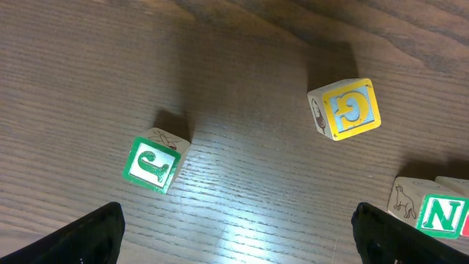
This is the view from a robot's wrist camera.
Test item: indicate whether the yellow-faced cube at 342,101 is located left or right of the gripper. right
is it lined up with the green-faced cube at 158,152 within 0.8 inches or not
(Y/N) N
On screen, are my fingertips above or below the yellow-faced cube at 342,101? below
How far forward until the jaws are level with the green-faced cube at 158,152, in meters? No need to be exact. 0.05 meters
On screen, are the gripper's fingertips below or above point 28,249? above
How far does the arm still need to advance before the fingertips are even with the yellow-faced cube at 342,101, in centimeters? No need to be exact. 6 centimeters
